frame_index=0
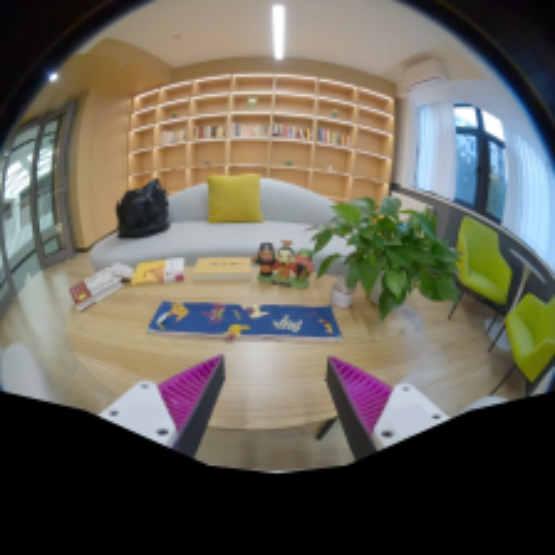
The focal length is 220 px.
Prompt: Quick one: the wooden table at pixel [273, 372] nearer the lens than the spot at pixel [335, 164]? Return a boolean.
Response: true

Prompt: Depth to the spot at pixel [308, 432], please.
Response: 0.691 m

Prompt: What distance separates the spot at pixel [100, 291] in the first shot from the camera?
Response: 0.542 m

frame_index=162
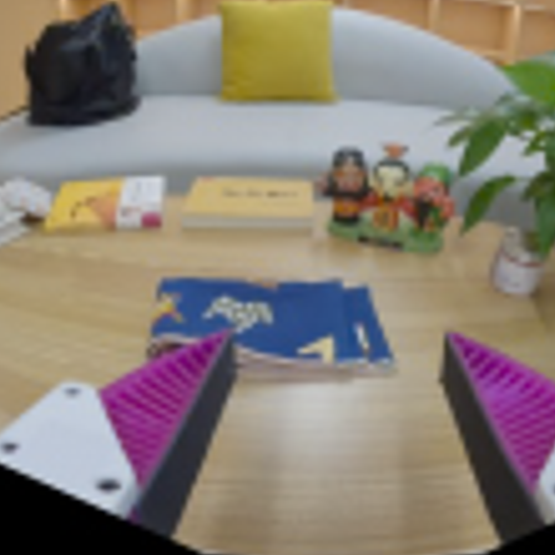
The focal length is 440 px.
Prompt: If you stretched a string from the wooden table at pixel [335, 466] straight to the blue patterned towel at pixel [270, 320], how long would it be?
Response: 0.192 m

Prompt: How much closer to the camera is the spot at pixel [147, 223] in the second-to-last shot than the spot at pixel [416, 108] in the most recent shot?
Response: 0.251 m

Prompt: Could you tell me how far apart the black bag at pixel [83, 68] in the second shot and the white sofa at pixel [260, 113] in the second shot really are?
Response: 0.569 m

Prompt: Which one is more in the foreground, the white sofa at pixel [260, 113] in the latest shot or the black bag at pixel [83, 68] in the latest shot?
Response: the black bag

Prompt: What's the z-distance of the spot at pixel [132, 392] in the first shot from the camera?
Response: 0.078 m

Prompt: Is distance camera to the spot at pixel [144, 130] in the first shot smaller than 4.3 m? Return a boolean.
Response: true

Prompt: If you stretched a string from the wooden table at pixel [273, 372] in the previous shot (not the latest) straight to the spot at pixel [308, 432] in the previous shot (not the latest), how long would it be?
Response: 0.519 m

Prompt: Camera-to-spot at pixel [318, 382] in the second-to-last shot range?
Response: 0.400 m

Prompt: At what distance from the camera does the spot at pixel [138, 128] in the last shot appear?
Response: 1.175 m

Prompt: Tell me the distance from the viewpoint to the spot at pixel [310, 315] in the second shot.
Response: 0.508 m

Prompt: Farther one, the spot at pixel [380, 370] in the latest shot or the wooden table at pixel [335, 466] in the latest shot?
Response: the spot at pixel [380, 370] in the latest shot

